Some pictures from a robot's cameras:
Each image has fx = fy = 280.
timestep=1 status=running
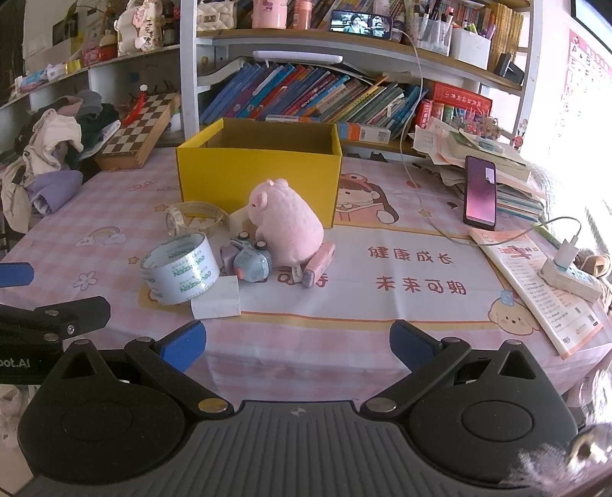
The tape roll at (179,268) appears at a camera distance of 25.9 centimetres.
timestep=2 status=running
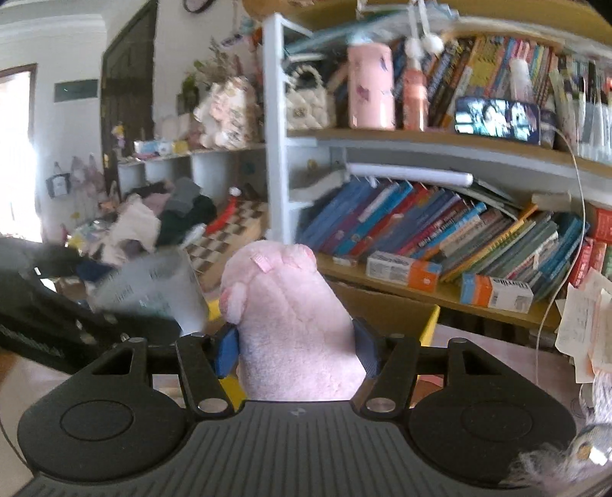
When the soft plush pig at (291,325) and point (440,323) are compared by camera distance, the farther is point (440,323).
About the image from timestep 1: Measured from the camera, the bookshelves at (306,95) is 70.1 centimetres away.
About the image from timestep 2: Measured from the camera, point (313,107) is 51.4 centimetres away.
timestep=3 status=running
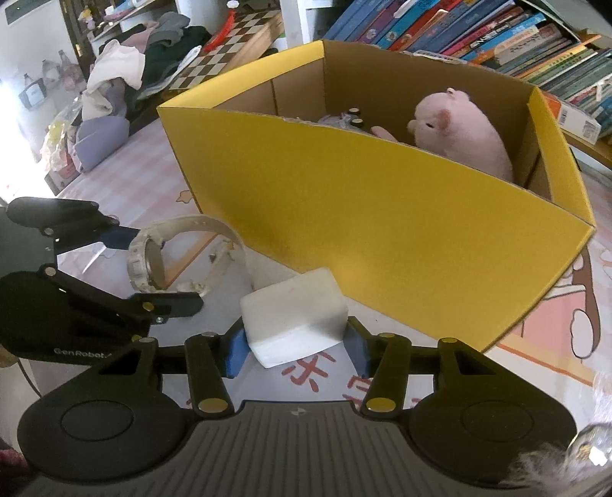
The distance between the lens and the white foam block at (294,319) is 12.1 centimetres.
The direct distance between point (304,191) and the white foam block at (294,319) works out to 5.9 centimetres.
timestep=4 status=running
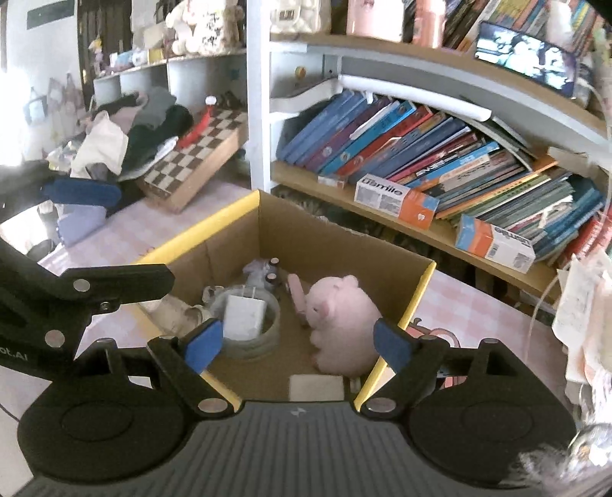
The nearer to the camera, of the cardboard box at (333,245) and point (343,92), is the cardboard box at (333,245).
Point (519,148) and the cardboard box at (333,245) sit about 36.1 centimetres from each other.
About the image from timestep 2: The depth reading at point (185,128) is 113.1 centimetres.
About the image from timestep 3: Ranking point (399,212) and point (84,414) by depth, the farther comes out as point (399,212).
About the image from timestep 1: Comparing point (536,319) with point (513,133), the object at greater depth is point (513,133).
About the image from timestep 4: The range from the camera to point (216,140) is 54.6 centimetres.
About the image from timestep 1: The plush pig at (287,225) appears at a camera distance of 32.1 centimetres.
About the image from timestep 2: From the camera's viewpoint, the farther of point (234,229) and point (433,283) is point (234,229).
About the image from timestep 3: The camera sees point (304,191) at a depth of 13.4 centimetres.
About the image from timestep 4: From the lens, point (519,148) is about 33.5 centimetres away.
